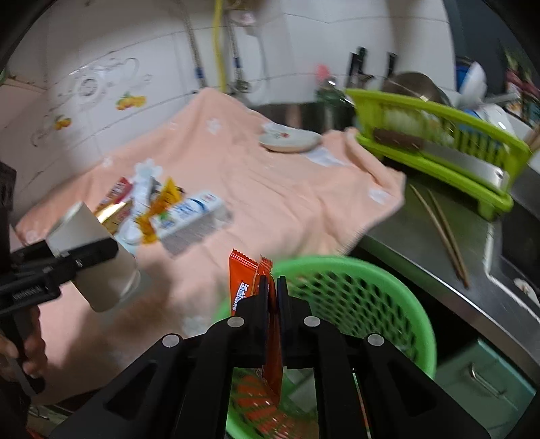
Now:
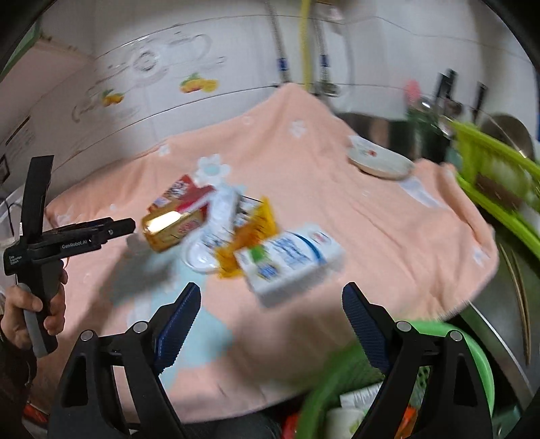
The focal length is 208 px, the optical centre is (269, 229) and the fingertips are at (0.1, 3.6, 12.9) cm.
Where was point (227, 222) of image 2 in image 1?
[145, 200]
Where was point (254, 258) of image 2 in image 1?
[161, 218]
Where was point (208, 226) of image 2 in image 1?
[134, 207]
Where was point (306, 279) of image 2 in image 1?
[196, 227]
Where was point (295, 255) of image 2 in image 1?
[187, 211]
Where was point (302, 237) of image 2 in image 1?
[195, 200]
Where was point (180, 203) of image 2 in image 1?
[118, 197]
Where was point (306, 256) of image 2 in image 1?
[195, 210]
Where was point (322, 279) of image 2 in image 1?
[212, 228]
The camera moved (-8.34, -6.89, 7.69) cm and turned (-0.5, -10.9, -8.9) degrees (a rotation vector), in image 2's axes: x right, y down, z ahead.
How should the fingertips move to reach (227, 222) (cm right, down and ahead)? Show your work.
In image 1: (145, 200)
Lens distortion: too large to triangulate
Depth ≈ 25.2 cm
Right of the camera = (x - centre x) × depth / focal length = (227 - 269) × 25.2 / 208 = -5.1 cm
Down from the camera = (y - centre y) × depth / focal length = (222 - 229) × 25.2 / 208 = -0.8 cm
Offset = (right, down, depth) - fingertips = (-5.1, -0.8, 25.2) - (0.1, 3.6, 12.9) = (-5.2, -4.4, 12.3) cm
Between the fingers? no
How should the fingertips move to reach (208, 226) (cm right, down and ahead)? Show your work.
In image 1: (134, 207)
Lens distortion: too large to triangulate
Depth ≈ 25.8 cm
Right of the camera ≈ -7.8 cm
Down from the camera ≈ -0.5 cm
Offset = (right, down, depth) - fingertips = (-7.8, -0.5, 25.8) - (0.1, 3.6, 12.9) = (-7.9, -4.1, 12.9) cm
Between the fingers? no
